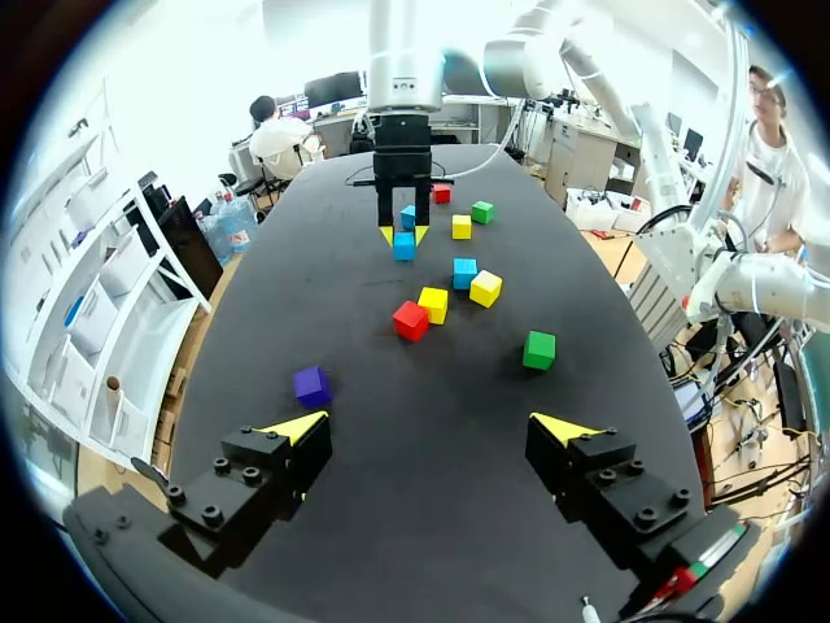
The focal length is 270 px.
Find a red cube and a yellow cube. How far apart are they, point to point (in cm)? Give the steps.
Red cube: at (410, 318), depth ≈ 30.5 cm
Yellow cube: at (485, 288), depth ≈ 32.9 cm
Gap across the image ≈ 9.7 cm
Depth gap = 32.9 - 30.5 = 2.4 cm
Distance = √(gap across the image² + depth gap²) = √(9.7² + 2.4²) = 10.0 cm
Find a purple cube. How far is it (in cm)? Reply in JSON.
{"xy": [313, 392], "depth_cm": 25.1}
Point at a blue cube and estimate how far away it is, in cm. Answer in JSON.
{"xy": [464, 269], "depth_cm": 35.3}
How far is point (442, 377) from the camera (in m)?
0.29
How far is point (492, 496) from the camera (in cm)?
20.7
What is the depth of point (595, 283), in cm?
37.4
